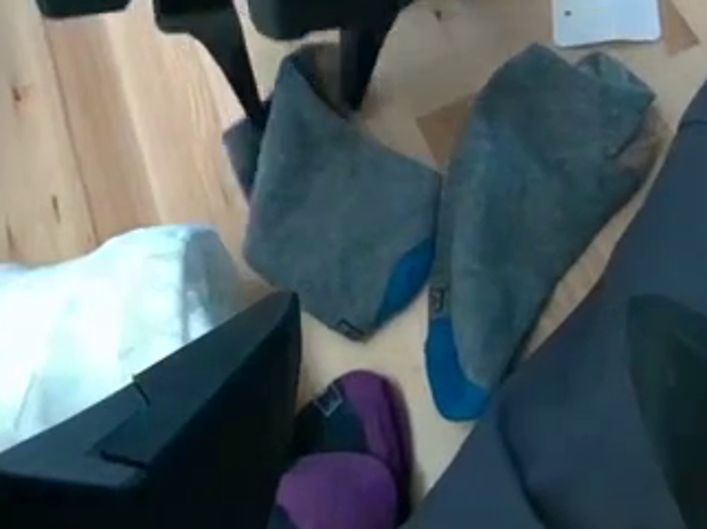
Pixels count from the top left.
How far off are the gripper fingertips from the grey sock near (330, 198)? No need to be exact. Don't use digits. one hundred ninety-eight millimetres
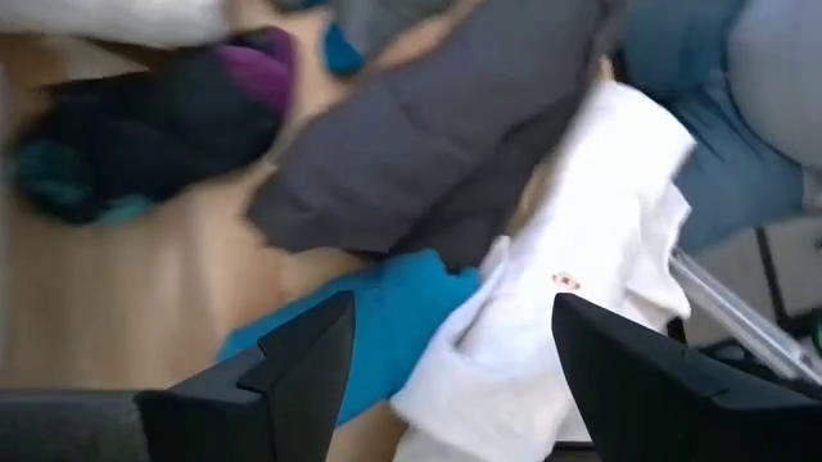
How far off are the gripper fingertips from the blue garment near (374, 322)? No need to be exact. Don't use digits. one hundred twenty millimetres
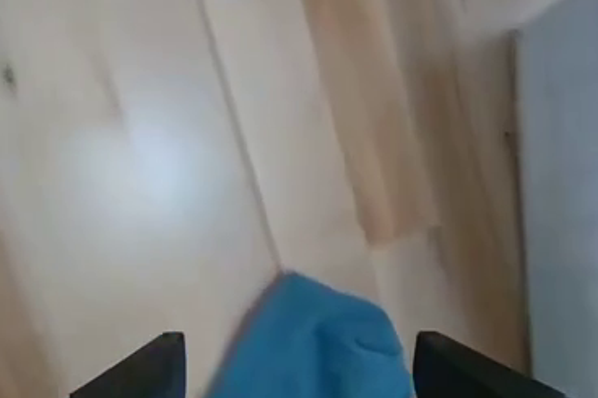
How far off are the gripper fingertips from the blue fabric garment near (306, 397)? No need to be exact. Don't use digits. one hundred seven millimetres
